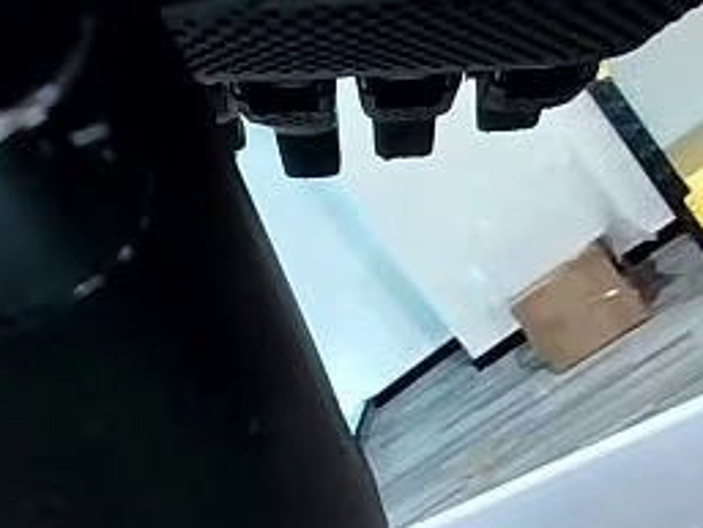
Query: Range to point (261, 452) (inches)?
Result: 2.3
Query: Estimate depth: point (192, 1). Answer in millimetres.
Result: 60
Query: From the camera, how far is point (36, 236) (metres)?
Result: 0.049
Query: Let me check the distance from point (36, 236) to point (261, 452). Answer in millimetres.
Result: 22
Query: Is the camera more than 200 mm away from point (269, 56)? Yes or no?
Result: no
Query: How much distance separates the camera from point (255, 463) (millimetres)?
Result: 59
